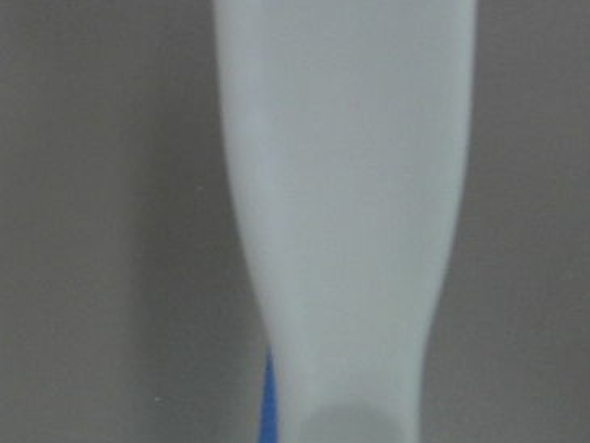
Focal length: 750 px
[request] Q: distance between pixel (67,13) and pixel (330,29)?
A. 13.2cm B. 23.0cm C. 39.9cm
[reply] B
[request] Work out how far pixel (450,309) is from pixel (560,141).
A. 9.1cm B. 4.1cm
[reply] A
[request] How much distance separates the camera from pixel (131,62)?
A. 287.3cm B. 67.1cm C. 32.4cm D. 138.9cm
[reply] C
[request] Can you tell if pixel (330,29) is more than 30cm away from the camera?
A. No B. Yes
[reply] A
